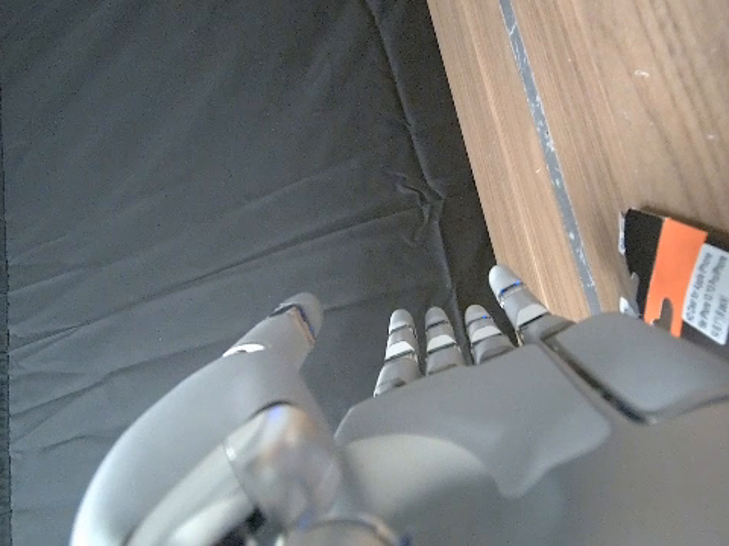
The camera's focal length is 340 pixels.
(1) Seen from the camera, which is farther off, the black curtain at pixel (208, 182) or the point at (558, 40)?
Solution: black curtain at pixel (208, 182)
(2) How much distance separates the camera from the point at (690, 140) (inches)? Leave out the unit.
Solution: 5.0
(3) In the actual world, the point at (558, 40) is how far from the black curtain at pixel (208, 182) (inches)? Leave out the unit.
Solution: 22.5
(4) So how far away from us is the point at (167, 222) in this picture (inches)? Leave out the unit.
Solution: 24.7
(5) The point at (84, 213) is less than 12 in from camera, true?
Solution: No.
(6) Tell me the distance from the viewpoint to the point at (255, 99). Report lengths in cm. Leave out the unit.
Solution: 63.3
